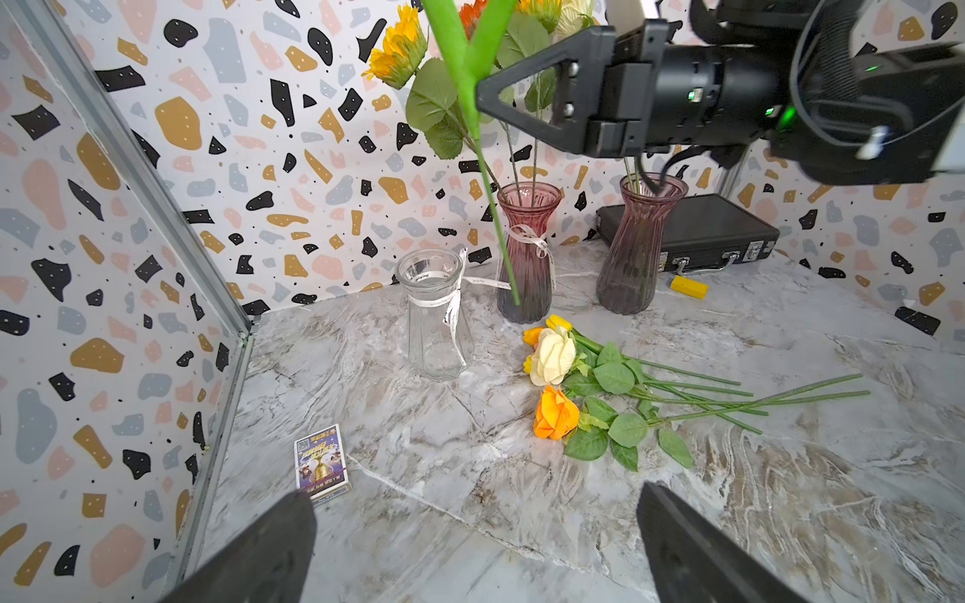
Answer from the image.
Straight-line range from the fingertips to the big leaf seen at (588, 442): 401 millimeters.
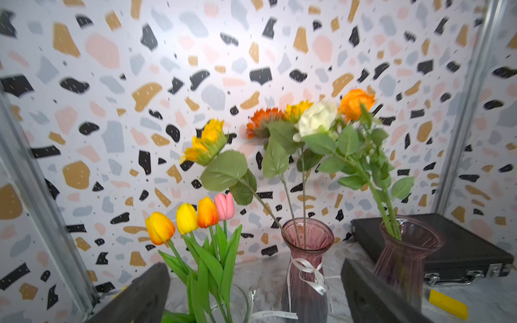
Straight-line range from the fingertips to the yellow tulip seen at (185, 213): 208 millimeters.
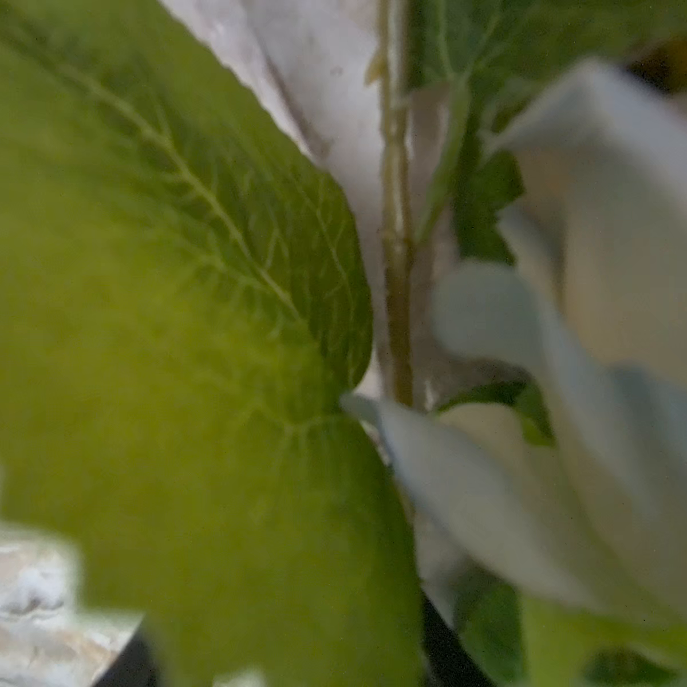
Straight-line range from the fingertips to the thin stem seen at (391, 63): 102 millimeters.
